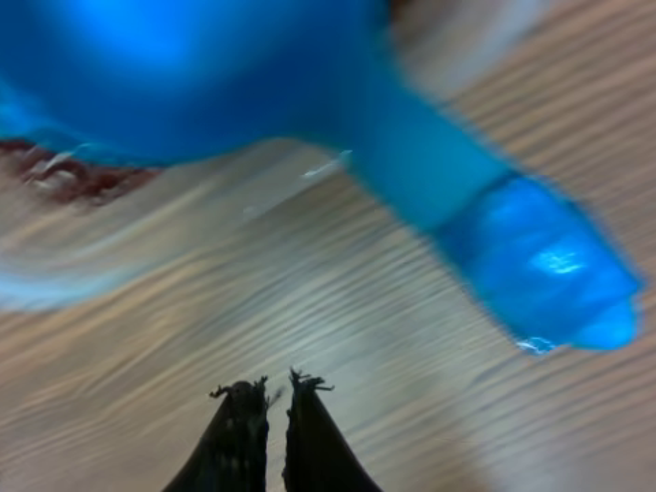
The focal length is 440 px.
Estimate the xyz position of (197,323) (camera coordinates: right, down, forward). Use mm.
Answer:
(-58, 34, 191)

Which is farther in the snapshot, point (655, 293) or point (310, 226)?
point (655, 293)

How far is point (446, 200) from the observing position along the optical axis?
0.094 metres

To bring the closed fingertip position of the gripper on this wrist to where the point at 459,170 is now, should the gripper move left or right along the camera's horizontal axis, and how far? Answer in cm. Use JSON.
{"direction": "right", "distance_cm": 3.6}

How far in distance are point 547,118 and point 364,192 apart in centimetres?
7.0

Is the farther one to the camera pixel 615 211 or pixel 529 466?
pixel 529 466

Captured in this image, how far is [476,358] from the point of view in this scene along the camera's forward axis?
0.704ft

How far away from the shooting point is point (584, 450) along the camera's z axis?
250 millimetres

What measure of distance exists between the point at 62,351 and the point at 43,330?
1.4cm

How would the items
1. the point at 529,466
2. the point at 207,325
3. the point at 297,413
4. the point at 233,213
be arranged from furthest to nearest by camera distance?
the point at 529,466
the point at 207,325
the point at 233,213
the point at 297,413

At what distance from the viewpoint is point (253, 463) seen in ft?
0.204

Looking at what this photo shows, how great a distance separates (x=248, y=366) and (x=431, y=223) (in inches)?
5.38

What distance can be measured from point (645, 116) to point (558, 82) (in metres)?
0.037

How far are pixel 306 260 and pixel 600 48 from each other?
0.127m

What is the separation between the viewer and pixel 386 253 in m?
0.186

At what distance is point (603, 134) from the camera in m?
0.173

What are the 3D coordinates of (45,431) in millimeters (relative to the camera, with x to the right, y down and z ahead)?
(-143, 94, 210)

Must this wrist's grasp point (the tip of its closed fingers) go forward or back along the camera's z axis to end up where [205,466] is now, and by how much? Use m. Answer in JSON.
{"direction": "back", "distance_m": 0.036}

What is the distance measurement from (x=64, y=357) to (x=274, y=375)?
0.097 metres

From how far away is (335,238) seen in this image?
0.591 ft

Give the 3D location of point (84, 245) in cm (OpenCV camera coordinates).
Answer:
(-9.8, 0.0, 17.0)

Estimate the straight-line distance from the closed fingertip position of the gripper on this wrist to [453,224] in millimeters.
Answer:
53

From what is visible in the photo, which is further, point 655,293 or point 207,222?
point 655,293

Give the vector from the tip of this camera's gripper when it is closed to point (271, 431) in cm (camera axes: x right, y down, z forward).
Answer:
(-1.9, 6.0, 12.8)

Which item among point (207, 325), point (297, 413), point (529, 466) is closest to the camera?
point (297, 413)

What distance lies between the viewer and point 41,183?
0.514ft

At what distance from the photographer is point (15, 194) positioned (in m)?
0.158
